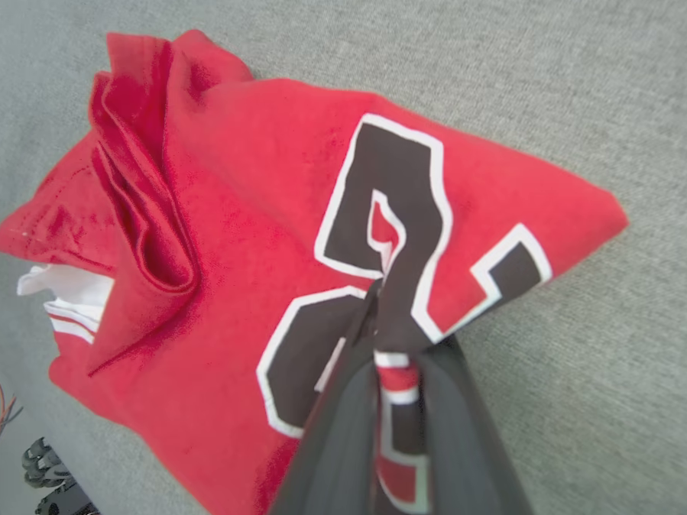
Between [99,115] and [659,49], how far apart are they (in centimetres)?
21.3

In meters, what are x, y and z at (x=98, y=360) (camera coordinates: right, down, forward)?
(-0.105, 0.044, 0.172)

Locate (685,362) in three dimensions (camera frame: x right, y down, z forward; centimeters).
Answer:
(9.8, 3.1, 9.7)

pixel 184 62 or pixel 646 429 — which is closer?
pixel 646 429

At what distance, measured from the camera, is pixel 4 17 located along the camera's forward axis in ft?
1.119

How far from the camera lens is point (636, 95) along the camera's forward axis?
11.3 cm

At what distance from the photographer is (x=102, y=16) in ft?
0.849

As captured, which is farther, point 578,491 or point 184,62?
point 184,62

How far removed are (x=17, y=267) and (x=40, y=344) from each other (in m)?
0.059

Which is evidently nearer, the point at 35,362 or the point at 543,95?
the point at 543,95

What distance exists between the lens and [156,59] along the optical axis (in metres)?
0.168

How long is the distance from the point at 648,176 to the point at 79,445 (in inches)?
11.90

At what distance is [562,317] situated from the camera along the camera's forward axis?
0.113 metres

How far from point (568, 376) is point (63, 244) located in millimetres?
198

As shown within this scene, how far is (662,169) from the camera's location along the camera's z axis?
10.6 cm

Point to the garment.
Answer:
(241, 209)

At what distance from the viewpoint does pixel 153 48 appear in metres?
0.169

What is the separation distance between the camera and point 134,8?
0.798ft
